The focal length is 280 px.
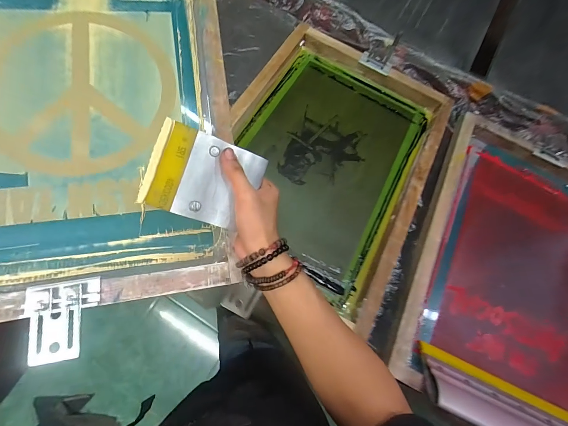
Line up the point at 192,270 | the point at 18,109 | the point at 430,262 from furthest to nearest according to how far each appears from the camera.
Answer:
the point at 430,262
the point at 18,109
the point at 192,270

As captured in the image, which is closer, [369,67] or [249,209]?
[249,209]

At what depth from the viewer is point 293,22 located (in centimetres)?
83.0

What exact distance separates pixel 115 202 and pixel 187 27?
1.092 ft

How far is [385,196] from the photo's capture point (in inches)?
25.95

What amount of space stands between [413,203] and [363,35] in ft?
1.80

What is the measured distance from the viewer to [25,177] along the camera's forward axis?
0.40 metres

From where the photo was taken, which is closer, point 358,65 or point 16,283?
point 16,283

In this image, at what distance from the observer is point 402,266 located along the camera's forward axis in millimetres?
636

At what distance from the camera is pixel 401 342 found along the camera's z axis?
0.50 metres

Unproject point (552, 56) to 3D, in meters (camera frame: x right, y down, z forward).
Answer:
(1.032, -0.600, 1.080)

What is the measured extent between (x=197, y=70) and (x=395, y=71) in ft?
1.85

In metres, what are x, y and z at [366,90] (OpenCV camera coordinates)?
(0.225, -0.334, 0.769)

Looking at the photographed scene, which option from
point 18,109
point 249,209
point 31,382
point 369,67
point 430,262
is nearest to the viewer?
point 249,209

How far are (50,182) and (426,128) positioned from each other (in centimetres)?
81.9

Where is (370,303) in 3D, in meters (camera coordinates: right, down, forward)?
(0.158, 0.165, 0.512)

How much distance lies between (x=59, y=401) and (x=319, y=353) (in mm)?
1530

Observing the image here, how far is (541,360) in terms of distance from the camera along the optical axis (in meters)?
0.56

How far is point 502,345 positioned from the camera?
0.56m

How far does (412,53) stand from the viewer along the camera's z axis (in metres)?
0.81

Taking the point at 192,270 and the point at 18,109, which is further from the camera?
the point at 18,109

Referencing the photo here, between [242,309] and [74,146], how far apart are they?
0.36m

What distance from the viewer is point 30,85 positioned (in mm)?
433
